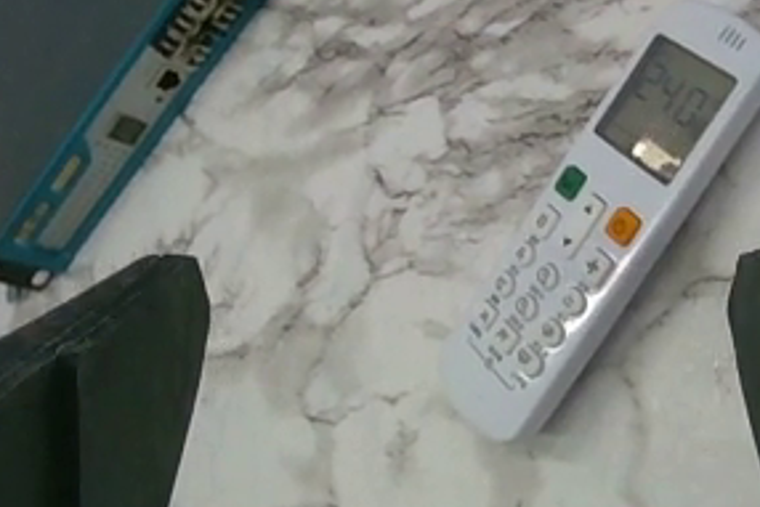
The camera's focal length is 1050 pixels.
**Question:** What depth does the camera see the white remote control at pixel [652, 147] at?
**Answer:** Depth: 30.4 cm.

**Question:** Estimate the physical length of the white remote control at pixel [652, 147] from the picture.
**Answer:** It comes to about 14.3 cm.

